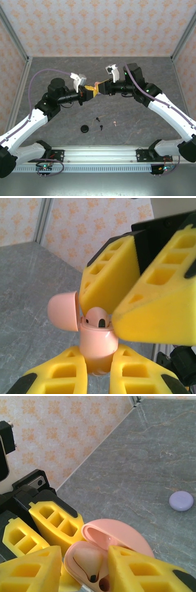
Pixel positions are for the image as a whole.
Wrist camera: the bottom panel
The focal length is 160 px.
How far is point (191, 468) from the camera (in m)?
0.410
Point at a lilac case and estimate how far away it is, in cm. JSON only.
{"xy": [181, 500], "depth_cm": 36.4}
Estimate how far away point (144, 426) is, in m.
0.595
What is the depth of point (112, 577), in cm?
8.3
